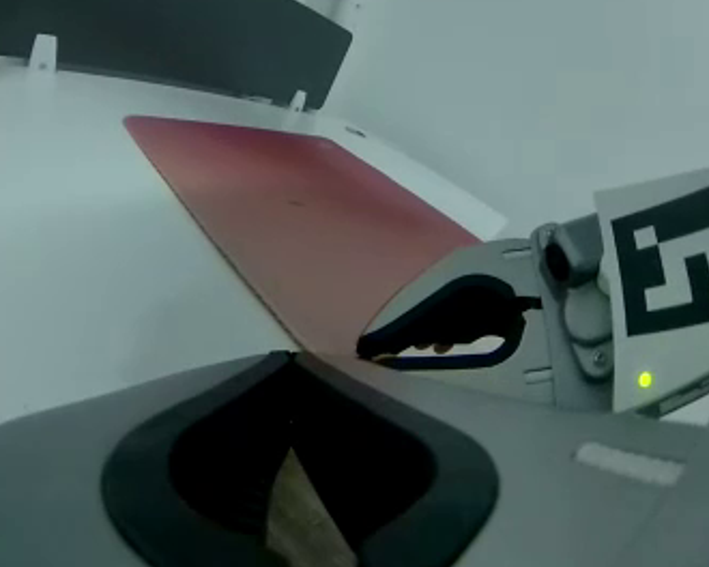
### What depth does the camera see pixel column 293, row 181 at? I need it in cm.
Maybe 38cm.

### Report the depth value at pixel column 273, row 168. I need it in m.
That's 0.38m.

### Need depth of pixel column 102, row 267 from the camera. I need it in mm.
The depth is 154mm.

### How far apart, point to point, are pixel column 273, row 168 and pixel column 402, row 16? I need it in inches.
About 33in, straight-line.

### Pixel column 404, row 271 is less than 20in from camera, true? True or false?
True

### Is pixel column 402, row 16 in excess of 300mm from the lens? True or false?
True

